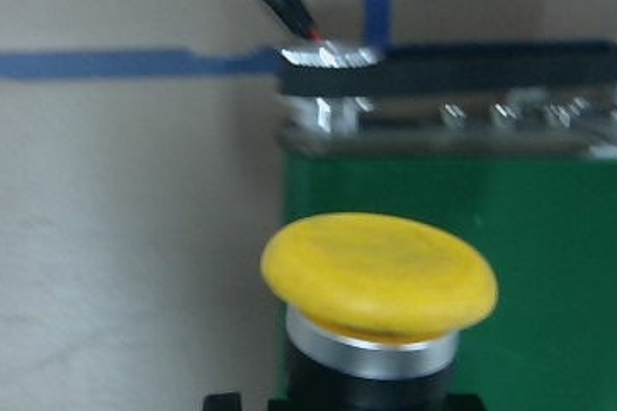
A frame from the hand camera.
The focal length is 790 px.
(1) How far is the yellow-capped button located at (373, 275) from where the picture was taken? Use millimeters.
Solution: About 128 millimeters.
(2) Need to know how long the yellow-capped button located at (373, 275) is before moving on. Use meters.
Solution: It comes to about 0.039 meters.
